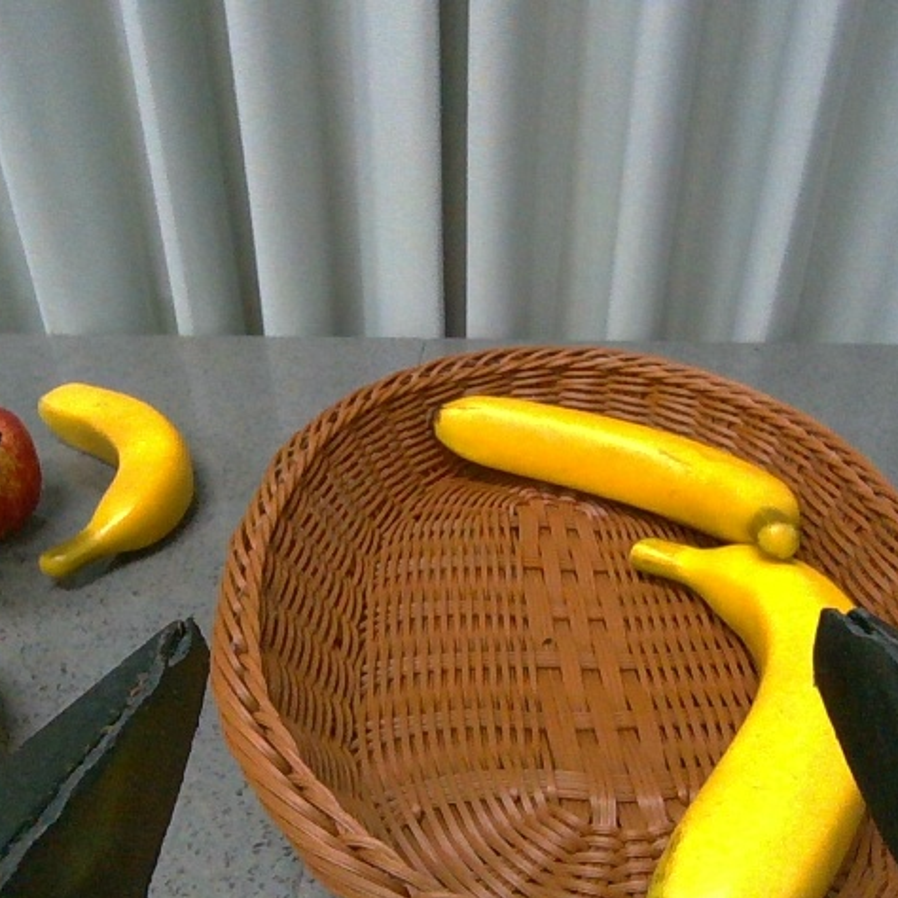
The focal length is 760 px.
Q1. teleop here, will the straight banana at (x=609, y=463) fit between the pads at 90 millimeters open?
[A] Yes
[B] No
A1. A

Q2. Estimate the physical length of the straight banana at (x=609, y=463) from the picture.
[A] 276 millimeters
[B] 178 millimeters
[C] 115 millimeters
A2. B

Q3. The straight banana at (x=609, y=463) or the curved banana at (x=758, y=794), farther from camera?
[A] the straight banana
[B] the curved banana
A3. A

